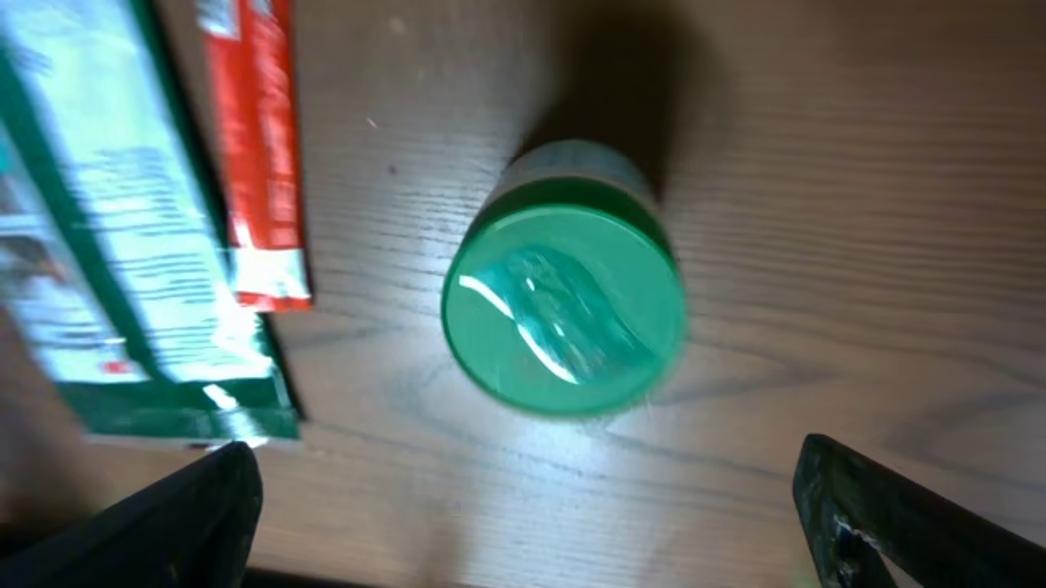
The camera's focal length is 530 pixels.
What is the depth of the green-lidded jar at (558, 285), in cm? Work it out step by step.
Real size ≈ 6.2 cm
Opposite edges: (444, 326), (669, 246)
Size in the image = √((669 - 444)² + (326 - 246)²) = 239 px
Distance = focal length × real size / size in the image = 530 × 6.2 / 239 = 13.7 cm
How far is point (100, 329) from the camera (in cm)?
25.6
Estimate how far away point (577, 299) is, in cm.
13.5
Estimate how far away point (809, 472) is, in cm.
9.1
